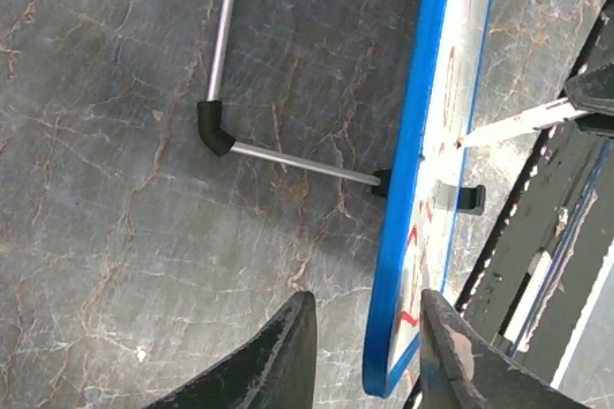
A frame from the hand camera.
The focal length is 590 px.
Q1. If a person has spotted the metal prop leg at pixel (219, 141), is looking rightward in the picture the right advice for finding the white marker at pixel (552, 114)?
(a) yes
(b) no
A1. (a)

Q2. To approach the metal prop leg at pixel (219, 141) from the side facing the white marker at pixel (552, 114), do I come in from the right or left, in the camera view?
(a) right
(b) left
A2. (a)

